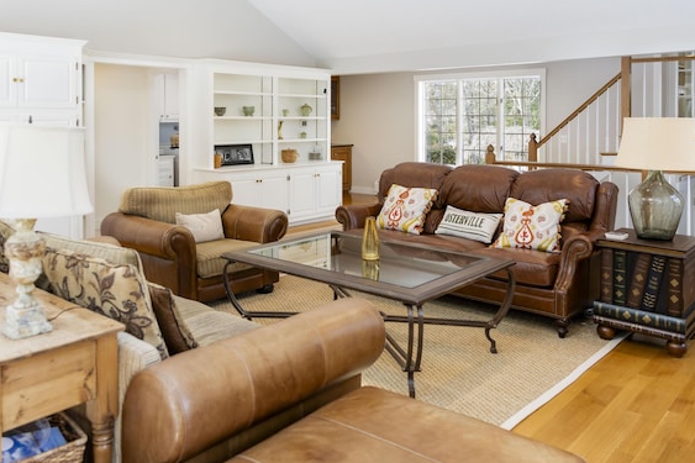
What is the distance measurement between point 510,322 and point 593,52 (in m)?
3.53

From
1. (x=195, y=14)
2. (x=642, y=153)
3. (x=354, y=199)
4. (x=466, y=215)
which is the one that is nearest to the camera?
(x=642, y=153)

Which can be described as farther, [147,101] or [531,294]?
[147,101]

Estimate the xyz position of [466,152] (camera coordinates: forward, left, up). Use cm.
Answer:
(1061, -191, 127)

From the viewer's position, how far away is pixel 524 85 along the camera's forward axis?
9.75 metres

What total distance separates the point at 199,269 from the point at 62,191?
2.97 metres

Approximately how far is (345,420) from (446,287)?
150 centimetres

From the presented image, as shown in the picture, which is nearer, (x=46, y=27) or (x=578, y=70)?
(x=46, y=27)

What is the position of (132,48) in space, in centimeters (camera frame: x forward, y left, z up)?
(714, 231, 197)

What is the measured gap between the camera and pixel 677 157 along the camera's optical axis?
3683mm

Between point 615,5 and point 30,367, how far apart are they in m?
5.94

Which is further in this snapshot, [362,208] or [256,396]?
[362,208]

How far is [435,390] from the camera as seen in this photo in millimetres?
3400

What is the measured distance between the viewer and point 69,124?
236 inches

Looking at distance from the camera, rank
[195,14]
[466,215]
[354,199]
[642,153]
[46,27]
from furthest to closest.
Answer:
[354,199] > [195,14] > [46,27] > [466,215] > [642,153]

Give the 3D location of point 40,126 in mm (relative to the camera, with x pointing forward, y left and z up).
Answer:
(1757, 808, 276)

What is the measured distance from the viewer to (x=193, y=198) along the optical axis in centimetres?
531

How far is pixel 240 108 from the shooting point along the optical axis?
8.28 meters

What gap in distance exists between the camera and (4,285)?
7.44 feet

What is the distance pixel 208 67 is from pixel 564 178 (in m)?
4.54

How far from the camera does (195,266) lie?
4674 millimetres

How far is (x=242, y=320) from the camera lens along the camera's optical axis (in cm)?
320

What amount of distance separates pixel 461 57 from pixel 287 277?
11.8ft
